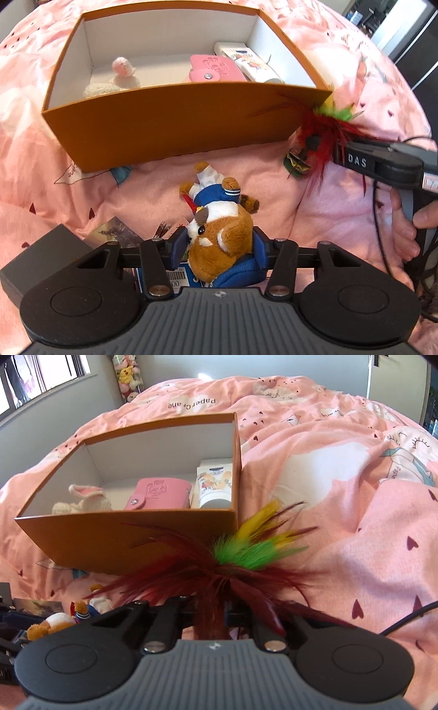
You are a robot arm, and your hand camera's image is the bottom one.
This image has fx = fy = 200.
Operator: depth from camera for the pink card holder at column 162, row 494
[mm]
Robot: 254
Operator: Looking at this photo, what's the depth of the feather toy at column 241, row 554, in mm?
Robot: 121
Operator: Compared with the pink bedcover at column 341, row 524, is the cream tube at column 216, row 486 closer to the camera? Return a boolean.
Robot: false
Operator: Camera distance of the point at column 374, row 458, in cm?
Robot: 16.4
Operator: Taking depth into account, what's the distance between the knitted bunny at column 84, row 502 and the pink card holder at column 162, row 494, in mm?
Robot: 128
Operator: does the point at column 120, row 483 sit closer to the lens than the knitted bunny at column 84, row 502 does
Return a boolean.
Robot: false
